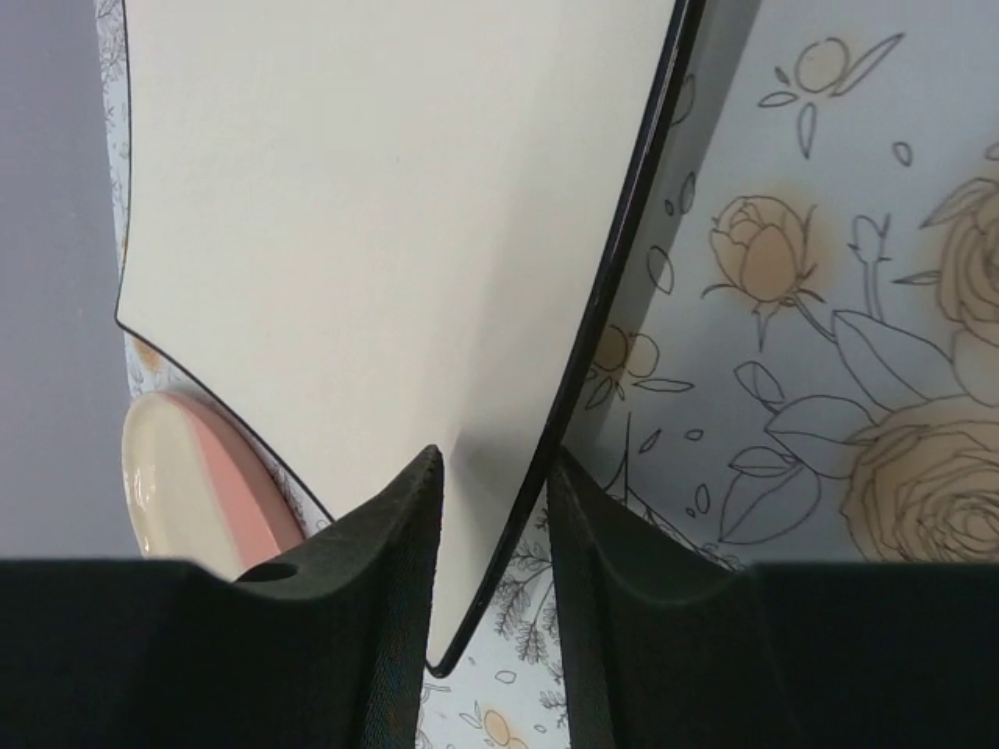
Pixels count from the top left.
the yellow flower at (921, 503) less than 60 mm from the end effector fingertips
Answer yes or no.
no
